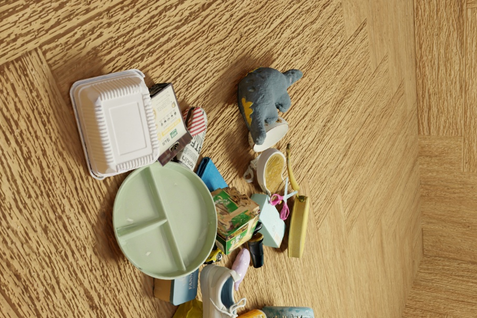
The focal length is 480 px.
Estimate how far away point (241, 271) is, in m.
1.242
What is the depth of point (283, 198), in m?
1.323
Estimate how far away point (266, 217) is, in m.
1.314
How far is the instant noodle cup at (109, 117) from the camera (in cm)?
81.3
